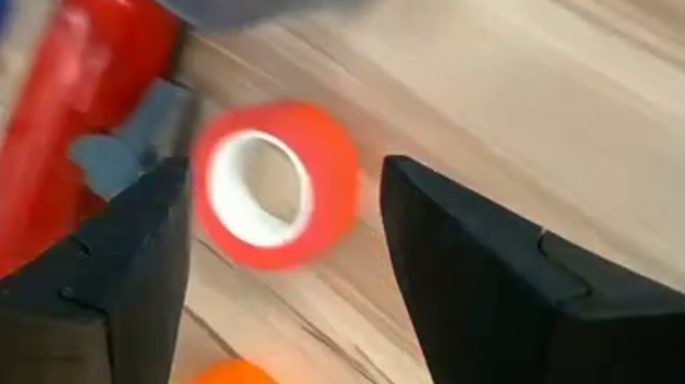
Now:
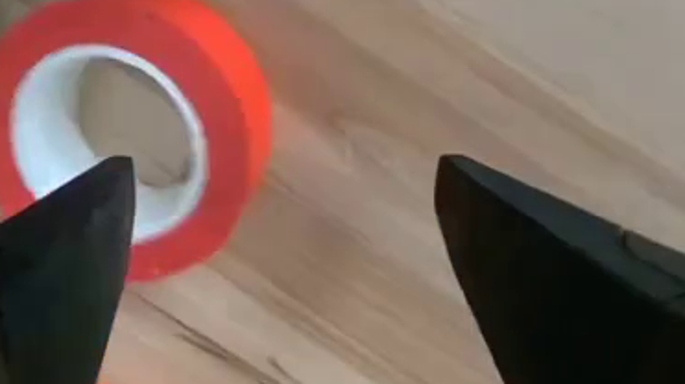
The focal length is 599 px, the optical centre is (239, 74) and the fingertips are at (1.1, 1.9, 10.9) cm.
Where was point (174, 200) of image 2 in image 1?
[295, 226]
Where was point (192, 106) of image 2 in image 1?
[304, 167]
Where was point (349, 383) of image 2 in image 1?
[411, 371]
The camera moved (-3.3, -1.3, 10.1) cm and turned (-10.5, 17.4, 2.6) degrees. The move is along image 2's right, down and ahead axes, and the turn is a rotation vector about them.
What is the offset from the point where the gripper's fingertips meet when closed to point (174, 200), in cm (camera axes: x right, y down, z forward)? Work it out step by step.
Same point in image 1: (295, 226)
Lens distortion: small
Corrected for the turn = (295, 226) rotated by (10.5, -17.4, -2.6) degrees = (116, 115)
Disparity in y = 115 − 200 = -85 px
Pixels from centre = 115 − 74 = 41 px
Depth = (focal length × move down − pixels from centre × move ahead) / disparity = (599 × (-1.3) − 41 × 10.1) / (-85) = (-778.7 − 414.1) / (-85) = -1192.8 / (-85) = 14.0 cm
Right of the camera = (x − centre x) × depth / focal length = (174 − 239) × 14.0 / 599 = -1.5 cm
Down from the camera = (y − centre y) × depth / focal length = (200 − 74) × 14.0 / 599 = 2.9 cm
Offset = (right, down, depth) − fingertips = (-1.5, 2.9, 14.0) − (1.1, 1.9, 10.9) = (-2.6, 1.0, 3.1) cm
Would closing now pinch that exact spot? no
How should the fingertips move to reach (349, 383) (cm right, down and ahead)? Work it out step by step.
Same point in image 1: (411, 371)
Lens distortion: small
Corrected for the turn = (411, 371) rotated by (10.5, -17.4, -2.6) degrees = (229, 232)
Disparity in y = 232 − 383 = -151 px
Pixels from centre = 232 − 74 = 158 px
Depth = (focal length × move down − pixels from centre × move ahead) / disparity = (599 × (-1.3) − 158 × 10.1) / (-151) = (-778.7 − 1595.8) / (-151) = -2374.5 / (-151) = 15.7 cm
Right of the camera = (x − centre x) × depth / focal length = (349 − 239) × 15.7 / 599 = 2.9 cm
Down from the camera = (y − centre y) × depth / focal length = (383 − 74) × 15.7 / 599 = 8.1 cm
Offset = (right, down, depth) − fingertips = (2.9, 8.1, 15.7) − (1.1, 1.9, 10.9) = (1.8, 6.2, 4.8) cm
Would closing now pinch that exact spot? no
